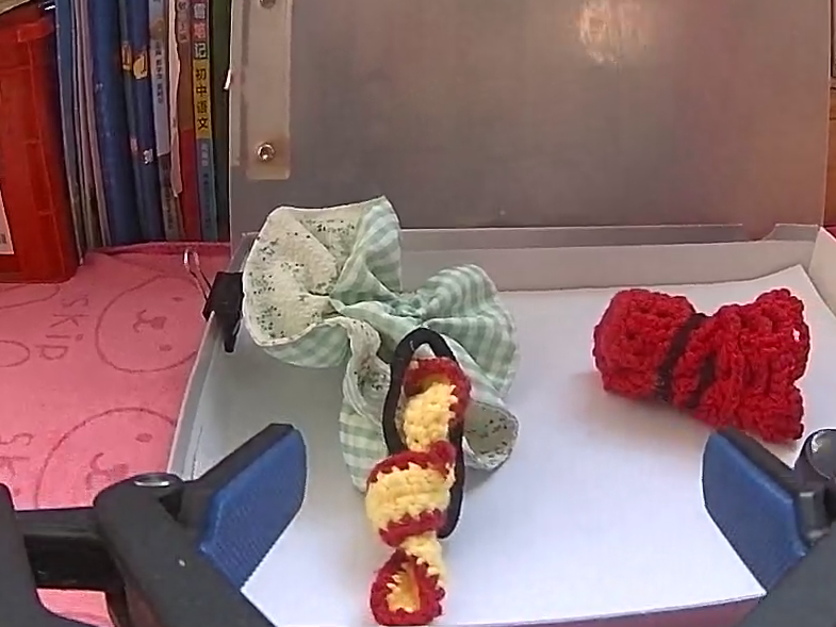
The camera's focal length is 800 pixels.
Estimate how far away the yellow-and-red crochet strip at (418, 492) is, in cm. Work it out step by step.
True size ≈ 2.5 cm
Edge pixels: (366, 486), (450, 496)
Size in pixels = √((450 − 366)² + (496 − 486)²) = 85 px
Distance from the camera = focal length × true size / size in pixels = 800 × 2.5 / 85 = 23.5 cm
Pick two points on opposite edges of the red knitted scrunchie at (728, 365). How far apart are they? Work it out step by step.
True size ≈ 8.2 cm
Edge pixels: (594, 350), (805, 368)
Size in pixels = √((805 − 594)² + (368 − 350)²) = 212 px
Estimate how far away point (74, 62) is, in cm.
34.3
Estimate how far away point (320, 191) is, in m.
0.374
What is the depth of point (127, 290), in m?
0.365
